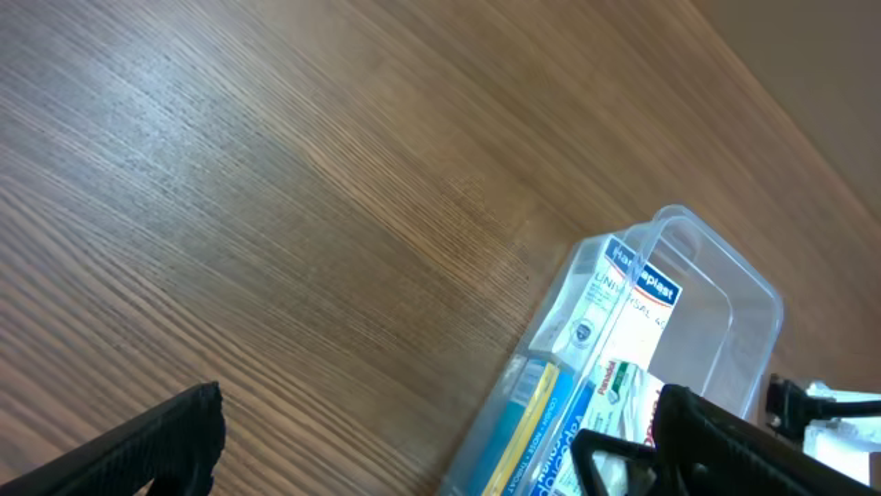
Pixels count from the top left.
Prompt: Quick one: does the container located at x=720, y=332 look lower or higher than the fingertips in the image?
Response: higher

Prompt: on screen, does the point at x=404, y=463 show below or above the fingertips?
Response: below

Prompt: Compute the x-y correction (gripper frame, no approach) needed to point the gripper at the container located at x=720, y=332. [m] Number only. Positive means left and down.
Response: -0.218, 0.139

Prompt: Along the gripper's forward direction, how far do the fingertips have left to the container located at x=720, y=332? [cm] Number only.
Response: 21.2

